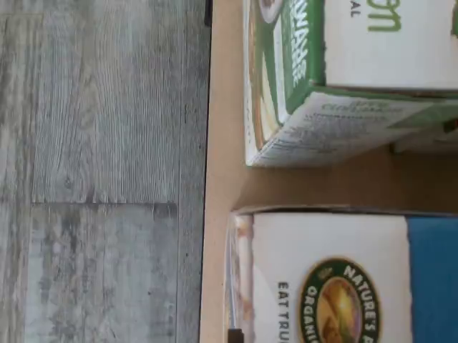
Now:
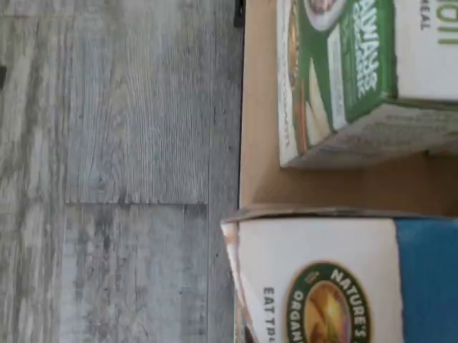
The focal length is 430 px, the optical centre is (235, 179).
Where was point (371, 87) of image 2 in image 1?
[302, 75]
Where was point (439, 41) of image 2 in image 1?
[369, 28]
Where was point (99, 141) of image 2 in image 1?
[67, 139]
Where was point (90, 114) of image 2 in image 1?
[58, 112]
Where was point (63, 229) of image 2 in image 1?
[29, 228]
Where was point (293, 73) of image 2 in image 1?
[251, 68]
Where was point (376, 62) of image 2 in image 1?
[306, 49]
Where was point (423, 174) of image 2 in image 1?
[388, 172]
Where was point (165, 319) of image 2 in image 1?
[133, 320]
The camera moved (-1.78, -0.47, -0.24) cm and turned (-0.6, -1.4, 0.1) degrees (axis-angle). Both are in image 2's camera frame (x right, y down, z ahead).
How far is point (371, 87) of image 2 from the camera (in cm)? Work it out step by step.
In image 1: (302, 75)
Lens distortion: small
Corrected for the turn = (302, 75) rotated by (0.6, 1.4, -0.1) degrees = (313, 70)
Disparity in x = 313 - 371 = -58 px
Pixels from centre = 313 - 235 = 78 px
Depth = (focal length · move right - pixels from centre · move ahead) / disparity = (430 · (-1.78) - 78 · (-0.24)) / (-58) = (-765.4 - (-18.72)) / (-58) = -746.68 / (-58) = 12.9 cm
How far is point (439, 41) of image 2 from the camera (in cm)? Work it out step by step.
In image 1: (369, 28)
Lens distortion: small
Corrected for the turn = (369, 28) rotated by (0.6, 1.4, -0.1) degrees = (381, 21)
Disparity in x = 381 - 439 = -58 px
Pixels from centre = 381 - 235 = 146 px
Depth = (focal length · move right - pixels from centre · move ahead) / disparity = (430 · (-1.78) - 146 · (-0.24)) / (-58) = (-765.4 - (-35.04)) / (-58) = -730.36 / (-58) = 12.6 cm
